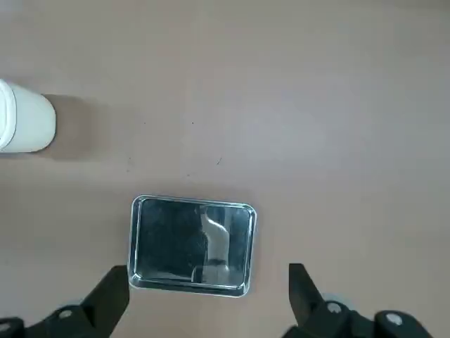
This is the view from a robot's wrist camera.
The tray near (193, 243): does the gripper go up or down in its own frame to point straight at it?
down

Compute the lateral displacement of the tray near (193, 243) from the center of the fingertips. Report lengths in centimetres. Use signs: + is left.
6.2

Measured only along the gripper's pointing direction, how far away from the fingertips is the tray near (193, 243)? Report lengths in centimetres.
41.5

